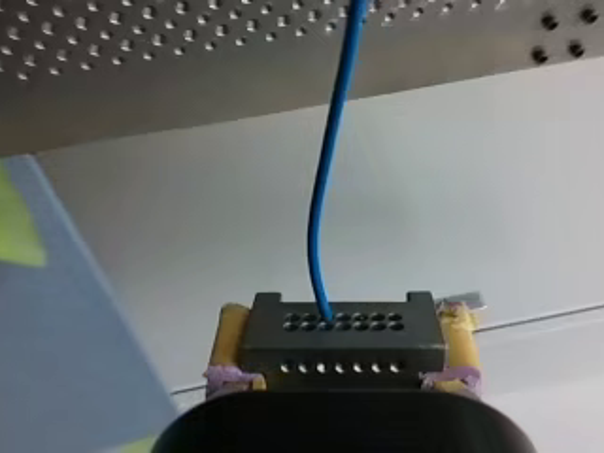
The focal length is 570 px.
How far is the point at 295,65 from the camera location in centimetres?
40.4

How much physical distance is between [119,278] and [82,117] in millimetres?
421

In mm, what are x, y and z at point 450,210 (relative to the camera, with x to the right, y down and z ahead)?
(210, -23, 795)

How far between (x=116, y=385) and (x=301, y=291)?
0.983 feet

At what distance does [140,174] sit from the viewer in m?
0.66

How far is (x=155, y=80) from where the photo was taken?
0.40m

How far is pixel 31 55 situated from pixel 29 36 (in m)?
0.02

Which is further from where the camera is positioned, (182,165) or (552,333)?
(552,333)

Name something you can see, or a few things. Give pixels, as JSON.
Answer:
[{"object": "black connector", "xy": [342, 327]}, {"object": "blue cable", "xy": [323, 189]}]

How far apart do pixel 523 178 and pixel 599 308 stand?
24.0 cm

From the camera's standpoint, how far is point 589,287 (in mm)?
805

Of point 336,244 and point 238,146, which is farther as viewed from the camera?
point 336,244

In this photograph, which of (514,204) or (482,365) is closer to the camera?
(514,204)

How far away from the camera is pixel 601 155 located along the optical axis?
699 millimetres

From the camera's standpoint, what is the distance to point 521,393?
98.2 centimetres

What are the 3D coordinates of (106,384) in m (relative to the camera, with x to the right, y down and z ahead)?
(-0.232, 0.188, 0.691)

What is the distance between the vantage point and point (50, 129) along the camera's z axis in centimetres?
41.9

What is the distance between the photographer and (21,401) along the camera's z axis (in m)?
0.69
